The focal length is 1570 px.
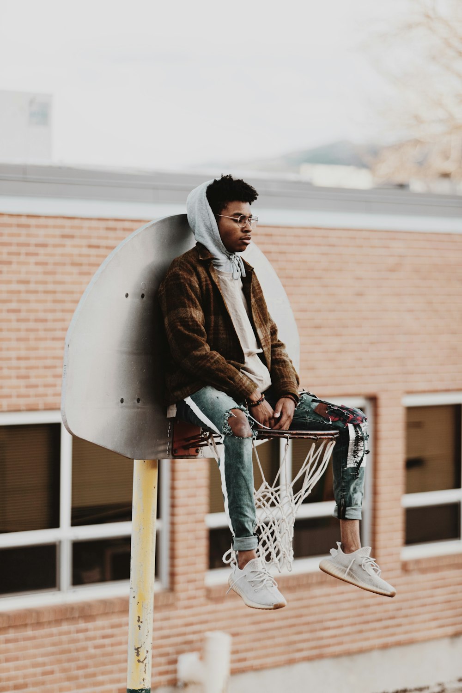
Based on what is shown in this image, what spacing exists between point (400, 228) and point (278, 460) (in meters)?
2.96

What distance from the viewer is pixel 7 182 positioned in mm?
13842

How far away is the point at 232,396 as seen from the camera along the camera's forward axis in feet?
22.8

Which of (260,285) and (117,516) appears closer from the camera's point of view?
(260,285)

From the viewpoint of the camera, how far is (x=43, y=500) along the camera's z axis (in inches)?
583

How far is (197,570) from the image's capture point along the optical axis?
52.1 feet

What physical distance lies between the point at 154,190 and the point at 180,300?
8.21 metres

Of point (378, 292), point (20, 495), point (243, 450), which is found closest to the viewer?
point (243, 450)

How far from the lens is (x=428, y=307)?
59.3 feet

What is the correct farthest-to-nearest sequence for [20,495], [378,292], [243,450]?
1. [378,292]
2. [20,495]
3. [243,450]

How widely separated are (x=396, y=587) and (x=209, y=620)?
2.94m

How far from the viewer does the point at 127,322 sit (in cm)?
708

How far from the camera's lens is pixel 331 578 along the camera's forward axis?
17.1 meters

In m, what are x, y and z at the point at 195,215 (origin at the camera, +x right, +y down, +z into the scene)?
(-0.17, -0.60, 7.24)

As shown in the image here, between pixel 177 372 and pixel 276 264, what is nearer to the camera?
pixel 177 372

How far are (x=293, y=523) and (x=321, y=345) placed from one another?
30.1ft

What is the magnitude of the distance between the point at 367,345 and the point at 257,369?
33.5ft

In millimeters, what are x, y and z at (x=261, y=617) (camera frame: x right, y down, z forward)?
(326, 2872, 16640)

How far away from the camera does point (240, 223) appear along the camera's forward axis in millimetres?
7138

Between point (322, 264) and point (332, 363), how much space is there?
3.54ft

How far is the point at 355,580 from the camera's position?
7.27 m

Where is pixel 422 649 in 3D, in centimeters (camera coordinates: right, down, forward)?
(227, 360, 1863)

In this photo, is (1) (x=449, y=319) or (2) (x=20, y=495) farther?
(1) (x=449, y=319)
